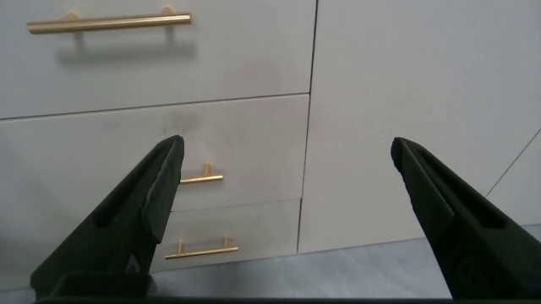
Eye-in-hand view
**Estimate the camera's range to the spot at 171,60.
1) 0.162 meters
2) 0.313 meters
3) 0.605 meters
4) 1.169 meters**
2)

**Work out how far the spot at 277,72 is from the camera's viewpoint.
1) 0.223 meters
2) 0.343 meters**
2)

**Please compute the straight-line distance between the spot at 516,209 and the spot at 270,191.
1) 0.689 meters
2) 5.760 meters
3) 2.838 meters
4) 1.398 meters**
1)

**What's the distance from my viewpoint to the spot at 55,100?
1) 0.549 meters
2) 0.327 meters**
2)

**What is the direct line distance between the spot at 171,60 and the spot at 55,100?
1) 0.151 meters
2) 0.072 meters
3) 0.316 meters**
1)

